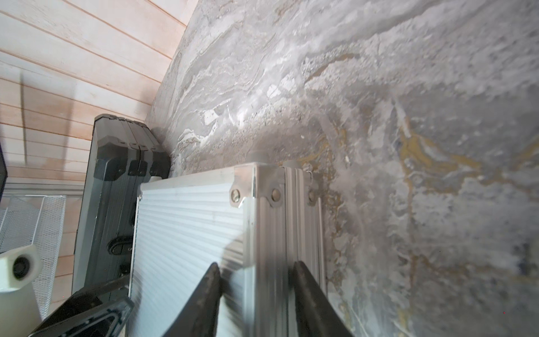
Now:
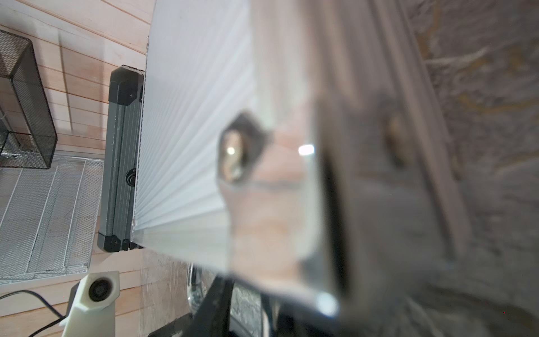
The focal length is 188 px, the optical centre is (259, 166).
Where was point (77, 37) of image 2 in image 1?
[43, 77]
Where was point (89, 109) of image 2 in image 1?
[50, 142]
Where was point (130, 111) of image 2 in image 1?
[118, 185]
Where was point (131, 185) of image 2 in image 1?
[114, 255]
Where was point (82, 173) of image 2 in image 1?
[40, 212]
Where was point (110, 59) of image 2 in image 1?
[82, 97]
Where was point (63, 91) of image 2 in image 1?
[20, 126]
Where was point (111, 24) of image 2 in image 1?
[87, 67]
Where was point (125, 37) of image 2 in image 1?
[103, 79]
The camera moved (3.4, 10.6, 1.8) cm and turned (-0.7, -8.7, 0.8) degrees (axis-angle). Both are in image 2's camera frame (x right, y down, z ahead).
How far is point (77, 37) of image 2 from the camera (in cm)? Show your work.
In image 1: (43, 77)
Lens distortion: small, but non-square pixels can throw off triangulation
Estimated depth ≈ 43.1 cm
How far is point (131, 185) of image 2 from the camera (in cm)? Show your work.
In image 1: (114, 255)
Lens distortion: small, but non-square pixels can throw off triangulation
Estimated depth ≈ 33.5 cm
